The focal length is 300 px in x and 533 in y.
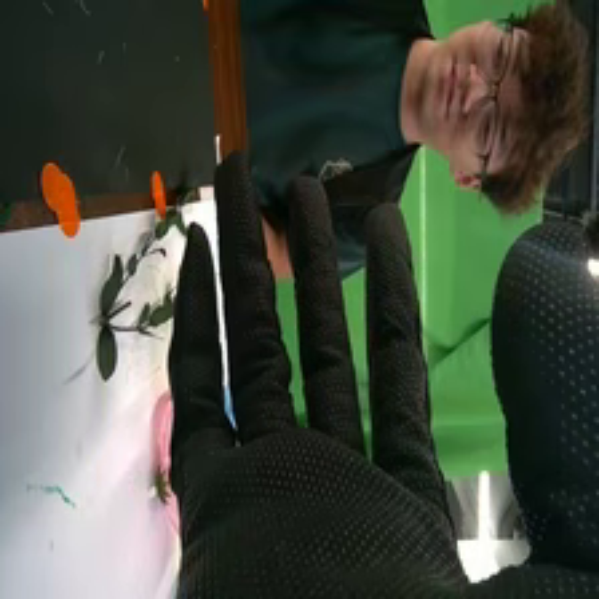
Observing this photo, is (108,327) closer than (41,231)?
No

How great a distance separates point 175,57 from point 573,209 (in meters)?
2.95

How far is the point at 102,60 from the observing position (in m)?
0.18

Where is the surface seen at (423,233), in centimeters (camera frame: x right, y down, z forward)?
(53.5, -15.7, 133.0)

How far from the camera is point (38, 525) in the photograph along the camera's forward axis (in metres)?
0.13

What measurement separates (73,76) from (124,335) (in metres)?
0.09

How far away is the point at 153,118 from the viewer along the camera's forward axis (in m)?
0.22

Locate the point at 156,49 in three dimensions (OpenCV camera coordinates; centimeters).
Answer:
(-11.2, -10.7, 23.0)

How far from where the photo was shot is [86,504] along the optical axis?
0.16 metres

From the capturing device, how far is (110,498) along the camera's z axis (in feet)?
0.57

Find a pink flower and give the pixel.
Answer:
(164, 447)

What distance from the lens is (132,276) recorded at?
0.648 ft

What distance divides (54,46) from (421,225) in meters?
1.36

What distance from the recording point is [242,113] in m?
0.43

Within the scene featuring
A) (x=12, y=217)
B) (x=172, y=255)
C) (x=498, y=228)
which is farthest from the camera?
(x=498, y=228)

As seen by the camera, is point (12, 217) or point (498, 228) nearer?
point (12, 217)

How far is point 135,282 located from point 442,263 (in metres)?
1.35

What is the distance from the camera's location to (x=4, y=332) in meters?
0.12
